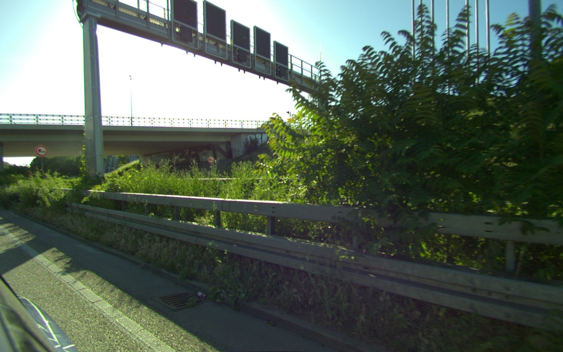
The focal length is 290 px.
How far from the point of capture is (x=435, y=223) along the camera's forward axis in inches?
94.9

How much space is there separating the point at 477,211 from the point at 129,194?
6.85m

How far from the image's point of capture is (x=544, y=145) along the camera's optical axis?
222cm

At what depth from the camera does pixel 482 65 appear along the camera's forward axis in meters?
2.18

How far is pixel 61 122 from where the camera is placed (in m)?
32.0

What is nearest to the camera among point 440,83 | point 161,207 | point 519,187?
point 519,187

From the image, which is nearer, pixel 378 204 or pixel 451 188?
pixel 451 188

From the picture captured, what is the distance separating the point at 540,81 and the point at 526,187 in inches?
39.3

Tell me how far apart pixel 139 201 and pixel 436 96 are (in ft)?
20.0

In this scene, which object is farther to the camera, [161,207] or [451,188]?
[161,207]

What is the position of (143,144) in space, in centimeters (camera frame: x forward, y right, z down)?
(4172, -1899, -427)

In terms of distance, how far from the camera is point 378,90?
2.88m

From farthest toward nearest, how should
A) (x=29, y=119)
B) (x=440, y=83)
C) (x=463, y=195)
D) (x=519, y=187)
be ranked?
1. (x=29, y=119)
2. (x=463, y=195)
3. (x=440, y=83)
4. (x=519, y=187)

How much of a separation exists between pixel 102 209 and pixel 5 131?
112ft

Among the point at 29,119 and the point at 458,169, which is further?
the point at 29,119

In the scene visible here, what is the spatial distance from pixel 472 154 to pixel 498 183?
12.2 inches

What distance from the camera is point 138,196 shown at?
653 centimetres

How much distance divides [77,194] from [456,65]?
35.3ft

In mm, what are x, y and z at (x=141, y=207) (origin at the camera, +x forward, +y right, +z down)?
(7040, -3266, 763)

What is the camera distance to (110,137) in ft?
118

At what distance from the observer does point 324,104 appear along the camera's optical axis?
315 cm

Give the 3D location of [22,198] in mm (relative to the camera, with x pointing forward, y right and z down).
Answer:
(13037, -11359, 1030)

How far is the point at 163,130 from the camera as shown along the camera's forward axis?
1408 inches
